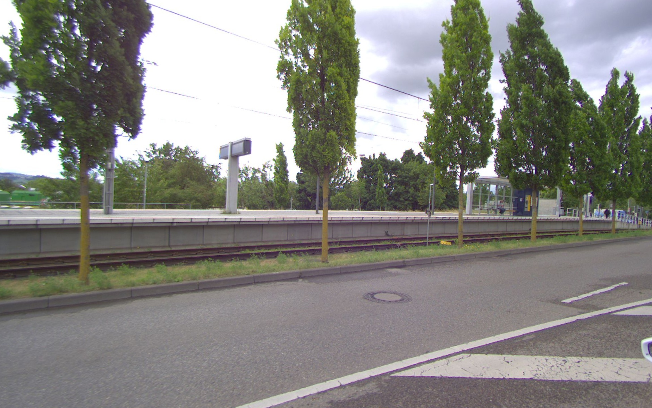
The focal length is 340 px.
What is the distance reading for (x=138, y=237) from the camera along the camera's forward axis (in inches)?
468

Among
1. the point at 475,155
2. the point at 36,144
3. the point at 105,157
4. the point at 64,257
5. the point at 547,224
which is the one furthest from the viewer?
the point at 547,224

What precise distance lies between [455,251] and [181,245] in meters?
9.26

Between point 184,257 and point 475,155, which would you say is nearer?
point 184,257

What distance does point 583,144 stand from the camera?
1784 centimetres

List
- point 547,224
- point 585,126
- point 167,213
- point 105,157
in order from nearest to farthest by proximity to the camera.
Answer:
point 105,157, point 167,213, point 585,126, point 547,224

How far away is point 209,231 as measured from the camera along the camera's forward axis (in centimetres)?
1319

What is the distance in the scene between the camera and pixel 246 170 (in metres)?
29.2

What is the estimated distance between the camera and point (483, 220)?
23.6 m

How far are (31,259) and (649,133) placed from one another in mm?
39314

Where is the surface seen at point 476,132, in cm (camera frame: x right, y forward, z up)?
(563, 1279, 259)

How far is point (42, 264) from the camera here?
9217 mm

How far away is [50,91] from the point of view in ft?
18.9

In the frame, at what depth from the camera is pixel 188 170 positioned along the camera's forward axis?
47.3 metres

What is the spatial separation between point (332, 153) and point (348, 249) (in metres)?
5.28

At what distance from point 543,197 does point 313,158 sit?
64.7 metres

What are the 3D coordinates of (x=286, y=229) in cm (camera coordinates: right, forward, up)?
(-173, 1505, -108)

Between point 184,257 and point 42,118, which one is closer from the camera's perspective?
point 42,118

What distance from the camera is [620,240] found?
51.7 ft

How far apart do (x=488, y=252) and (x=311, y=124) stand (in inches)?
268

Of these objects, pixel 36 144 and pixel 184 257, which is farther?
pixel 184 257

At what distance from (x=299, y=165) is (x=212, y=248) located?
4.65 metres

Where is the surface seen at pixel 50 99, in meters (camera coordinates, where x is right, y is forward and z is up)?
(-4.48, 5.57, 1.64)
